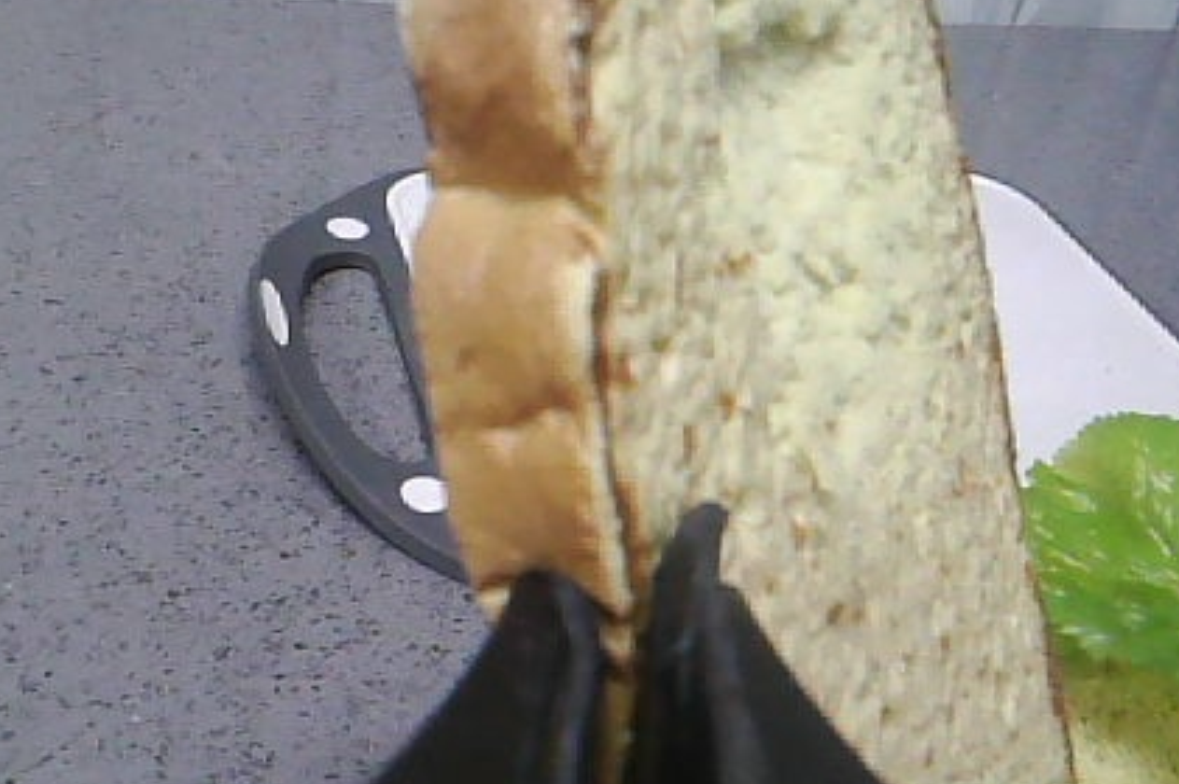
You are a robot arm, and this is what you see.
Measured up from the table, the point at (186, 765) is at 0.000 meters.
